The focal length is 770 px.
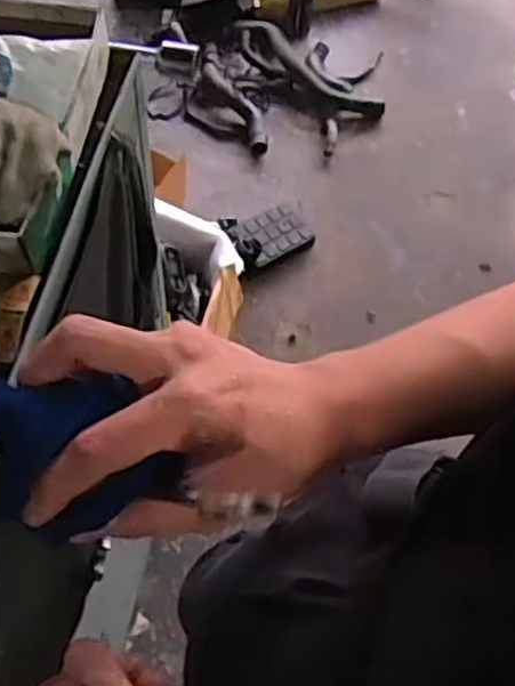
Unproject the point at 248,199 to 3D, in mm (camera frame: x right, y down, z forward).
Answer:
(-24, -345, 1873)

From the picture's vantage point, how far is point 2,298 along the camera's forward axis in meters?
0.497

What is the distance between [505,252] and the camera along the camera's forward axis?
1.768 meters

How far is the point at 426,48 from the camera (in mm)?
2077

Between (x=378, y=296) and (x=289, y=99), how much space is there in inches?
23.12

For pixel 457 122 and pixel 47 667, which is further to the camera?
pixel 457 122

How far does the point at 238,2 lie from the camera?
201.9 cm

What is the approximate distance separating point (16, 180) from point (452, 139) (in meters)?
1.616

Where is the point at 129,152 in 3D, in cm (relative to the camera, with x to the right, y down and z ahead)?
(-9.9, -14.6, 59.3)

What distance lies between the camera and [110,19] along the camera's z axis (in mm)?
2073

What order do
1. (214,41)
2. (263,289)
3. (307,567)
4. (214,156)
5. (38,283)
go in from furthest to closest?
1. (214,41)
2. (214,156)
3. (263,289)
4. (38,283)
5. (307,567)

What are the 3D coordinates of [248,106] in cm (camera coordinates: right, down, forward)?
(-2.5, -57.2, 189.1)

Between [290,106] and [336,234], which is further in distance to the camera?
[290,106]

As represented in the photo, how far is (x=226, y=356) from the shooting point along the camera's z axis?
1.083ft

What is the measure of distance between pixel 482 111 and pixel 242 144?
606 mm

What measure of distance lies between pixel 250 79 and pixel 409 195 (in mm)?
504

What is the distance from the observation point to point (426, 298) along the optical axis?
1717mm

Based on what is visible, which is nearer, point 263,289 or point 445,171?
point 263,289

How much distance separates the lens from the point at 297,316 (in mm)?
1627

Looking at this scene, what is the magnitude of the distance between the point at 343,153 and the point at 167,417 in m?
1.675

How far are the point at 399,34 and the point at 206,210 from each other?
0.741 metres

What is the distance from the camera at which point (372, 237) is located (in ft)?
5.775

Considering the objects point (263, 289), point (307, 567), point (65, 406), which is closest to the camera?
point (65, 406)
